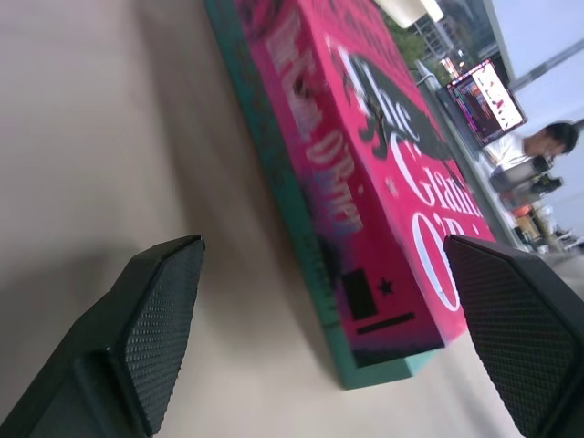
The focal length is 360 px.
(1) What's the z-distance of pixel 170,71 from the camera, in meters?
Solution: 0.174 meters
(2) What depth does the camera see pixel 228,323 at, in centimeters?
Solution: 12.8 centimeters
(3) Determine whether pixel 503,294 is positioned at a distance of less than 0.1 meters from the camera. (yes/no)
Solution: Yes
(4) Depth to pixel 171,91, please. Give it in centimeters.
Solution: 16.7 centimeters
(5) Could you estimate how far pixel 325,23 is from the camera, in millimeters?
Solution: 173 millimeters
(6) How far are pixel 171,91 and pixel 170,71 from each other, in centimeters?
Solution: 1.4 centimeters
